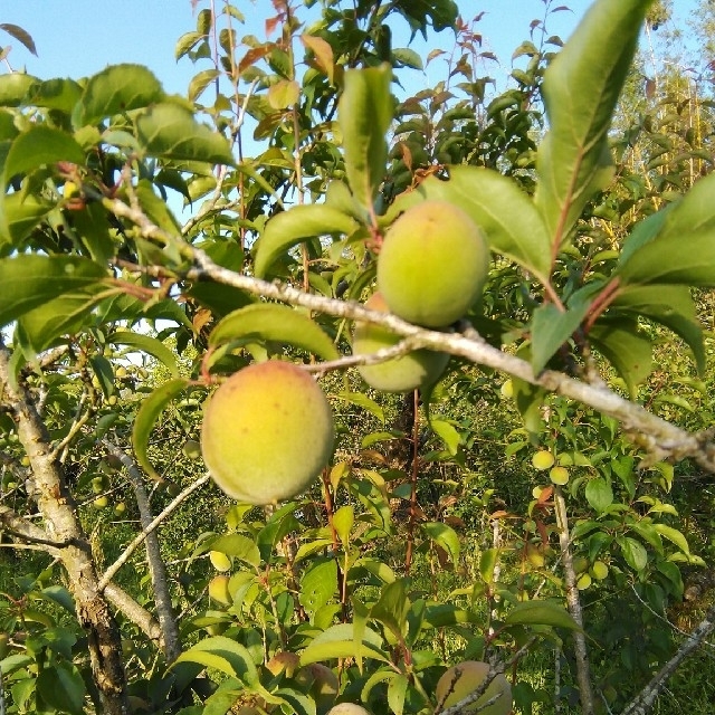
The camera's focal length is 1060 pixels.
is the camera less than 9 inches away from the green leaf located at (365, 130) No.
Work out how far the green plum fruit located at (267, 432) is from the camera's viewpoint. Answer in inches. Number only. 13
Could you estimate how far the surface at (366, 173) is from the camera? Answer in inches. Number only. 13
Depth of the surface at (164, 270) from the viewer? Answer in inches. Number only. 13
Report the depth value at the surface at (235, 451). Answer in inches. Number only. 13
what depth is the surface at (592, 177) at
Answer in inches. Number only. 12
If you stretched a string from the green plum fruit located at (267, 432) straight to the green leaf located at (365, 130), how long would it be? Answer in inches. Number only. 4
